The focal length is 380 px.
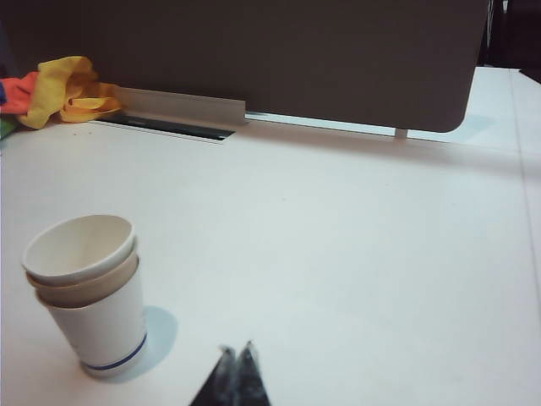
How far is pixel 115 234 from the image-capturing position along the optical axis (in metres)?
0.303

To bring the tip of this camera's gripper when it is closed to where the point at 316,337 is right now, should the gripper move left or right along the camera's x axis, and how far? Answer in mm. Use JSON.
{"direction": "right", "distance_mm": 45}

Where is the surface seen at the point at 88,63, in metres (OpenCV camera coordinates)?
(-0.441, -0.327, 0.911)

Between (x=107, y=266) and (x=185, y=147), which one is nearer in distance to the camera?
(x=107, y=266)

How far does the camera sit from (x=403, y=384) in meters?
0.296

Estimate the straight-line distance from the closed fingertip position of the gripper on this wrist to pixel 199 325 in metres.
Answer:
0.276

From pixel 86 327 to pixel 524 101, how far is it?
3.349ft

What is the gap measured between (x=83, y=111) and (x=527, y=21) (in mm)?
2655

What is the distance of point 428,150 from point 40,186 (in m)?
0.648

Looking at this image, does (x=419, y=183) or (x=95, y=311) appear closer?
(x=95, y=311)

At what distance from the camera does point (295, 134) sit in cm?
77.8

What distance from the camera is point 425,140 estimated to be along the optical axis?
723 millimetres

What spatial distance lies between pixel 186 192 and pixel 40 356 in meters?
0.296

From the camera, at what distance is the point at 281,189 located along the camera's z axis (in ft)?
1.889

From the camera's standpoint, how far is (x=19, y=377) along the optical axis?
311mm

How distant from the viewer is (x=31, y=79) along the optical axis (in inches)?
34.45

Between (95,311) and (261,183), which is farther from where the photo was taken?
(261,183)

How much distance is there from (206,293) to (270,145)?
398mm

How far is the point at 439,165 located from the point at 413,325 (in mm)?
361

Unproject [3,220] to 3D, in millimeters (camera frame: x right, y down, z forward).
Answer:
(-371, 25, 526)

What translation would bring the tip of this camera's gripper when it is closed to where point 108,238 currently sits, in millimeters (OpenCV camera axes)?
(-123, -8, 211)

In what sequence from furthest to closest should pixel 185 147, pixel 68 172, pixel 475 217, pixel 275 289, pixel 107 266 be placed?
pixel 185 147, pixel 68 172, pixel 475 217, pixel 275 289, pixel 107 266

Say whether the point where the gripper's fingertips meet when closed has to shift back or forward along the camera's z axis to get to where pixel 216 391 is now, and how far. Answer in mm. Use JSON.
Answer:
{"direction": "back", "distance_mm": 17}

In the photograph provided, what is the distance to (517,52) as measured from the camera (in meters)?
2.479

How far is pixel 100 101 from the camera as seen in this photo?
902mm

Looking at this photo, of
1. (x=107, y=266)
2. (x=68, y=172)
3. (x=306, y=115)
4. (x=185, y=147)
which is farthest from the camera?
(x=306, y=115)

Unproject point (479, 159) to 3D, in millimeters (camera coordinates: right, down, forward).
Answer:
(341, -71, 644)
